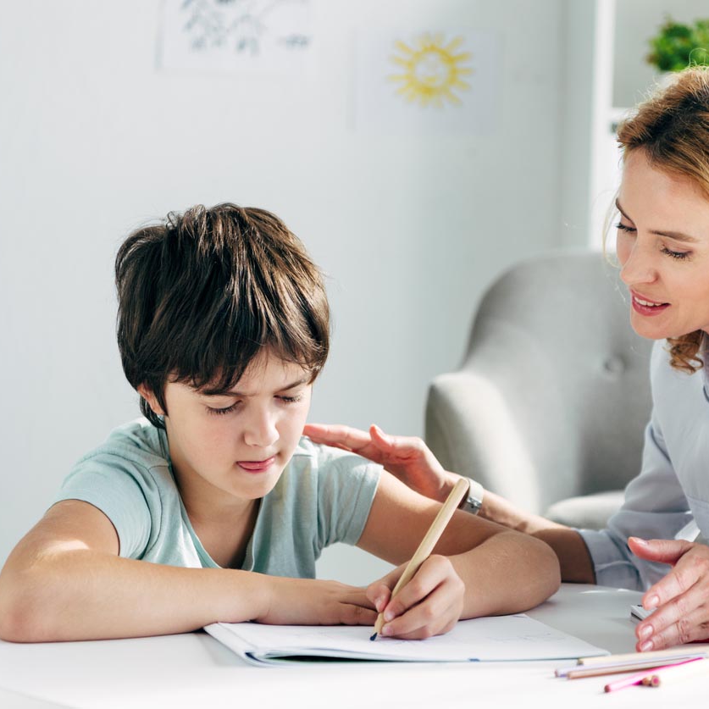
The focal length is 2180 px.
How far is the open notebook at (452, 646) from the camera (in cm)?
186.3
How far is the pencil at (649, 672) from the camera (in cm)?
176.2
